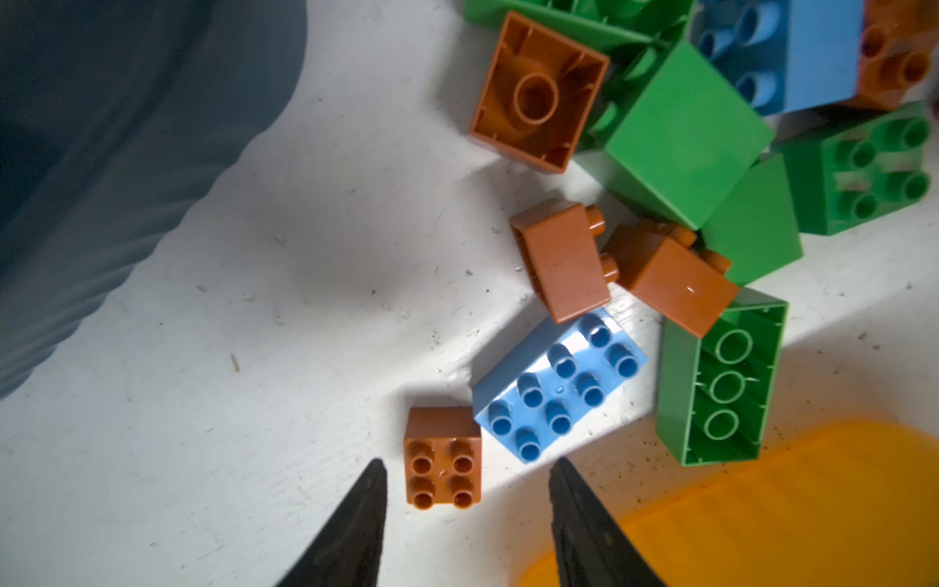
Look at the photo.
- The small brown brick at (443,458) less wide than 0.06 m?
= yes
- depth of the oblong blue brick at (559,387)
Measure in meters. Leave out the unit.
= 0.127
